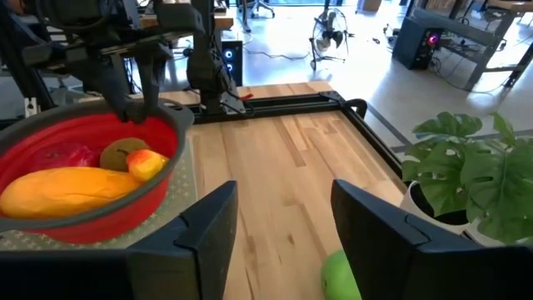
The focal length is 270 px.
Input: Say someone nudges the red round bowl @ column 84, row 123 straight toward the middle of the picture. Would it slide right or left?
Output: right
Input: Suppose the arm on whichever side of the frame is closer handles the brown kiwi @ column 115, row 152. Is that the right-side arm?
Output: no
